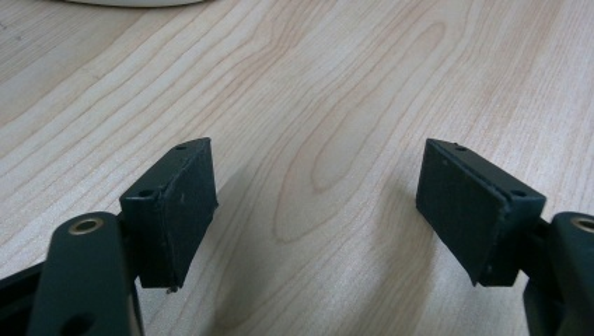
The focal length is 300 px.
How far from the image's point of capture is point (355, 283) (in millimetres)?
93

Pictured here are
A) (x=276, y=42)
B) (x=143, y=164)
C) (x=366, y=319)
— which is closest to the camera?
(x=366, y=319)

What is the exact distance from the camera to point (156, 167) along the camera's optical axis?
0.216 feet

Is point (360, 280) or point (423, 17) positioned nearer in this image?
point (360, 280)

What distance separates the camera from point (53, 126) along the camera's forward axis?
11.6 cm

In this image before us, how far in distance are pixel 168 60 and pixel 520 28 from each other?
0.16 m

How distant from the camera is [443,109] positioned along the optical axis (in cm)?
12.1

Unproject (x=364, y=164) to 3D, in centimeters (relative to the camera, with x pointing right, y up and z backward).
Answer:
(2.5, 0.1, -11.1)

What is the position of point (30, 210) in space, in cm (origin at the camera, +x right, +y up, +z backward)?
(-9.0, -1.5, -10.2)

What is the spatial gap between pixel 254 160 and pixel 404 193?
0.06 m

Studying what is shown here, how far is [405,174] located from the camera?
10.9cm

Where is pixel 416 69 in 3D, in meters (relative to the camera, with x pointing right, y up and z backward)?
(0.052, 0.042, -0.130)

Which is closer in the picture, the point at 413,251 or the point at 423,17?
the point at 413,251

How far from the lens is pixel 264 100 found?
122mm

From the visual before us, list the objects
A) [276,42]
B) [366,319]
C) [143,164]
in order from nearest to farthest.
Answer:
[366,319]
[143,164]
[276,42]

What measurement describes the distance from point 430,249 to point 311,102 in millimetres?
69

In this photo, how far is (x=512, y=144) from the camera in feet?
0.38

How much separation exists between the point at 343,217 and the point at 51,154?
0.11 meters

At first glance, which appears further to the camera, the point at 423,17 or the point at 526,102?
the point at 423,17

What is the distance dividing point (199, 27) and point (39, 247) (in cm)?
10.7

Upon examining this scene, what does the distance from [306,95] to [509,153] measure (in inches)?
3.15

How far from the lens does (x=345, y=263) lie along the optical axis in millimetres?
95

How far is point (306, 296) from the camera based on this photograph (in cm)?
9.1
